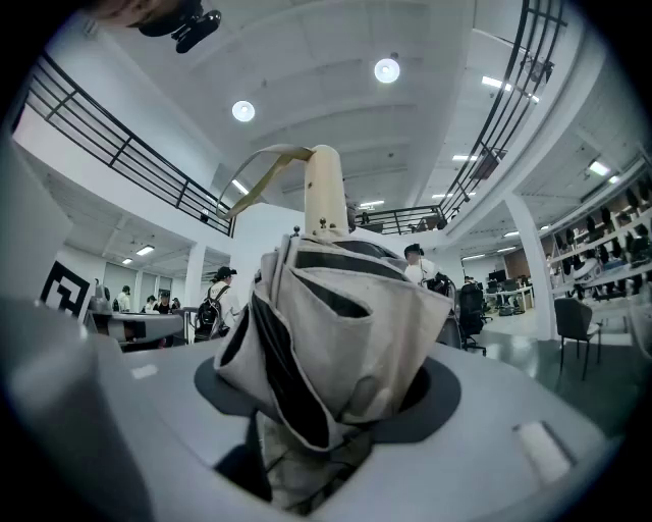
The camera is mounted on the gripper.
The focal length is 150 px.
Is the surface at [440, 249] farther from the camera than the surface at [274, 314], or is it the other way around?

Looks like the surface at [440, 249].

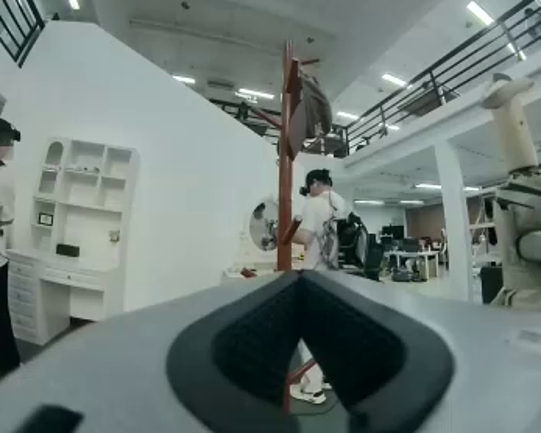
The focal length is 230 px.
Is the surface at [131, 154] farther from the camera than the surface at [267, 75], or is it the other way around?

Looks like the surface at [267, 75].

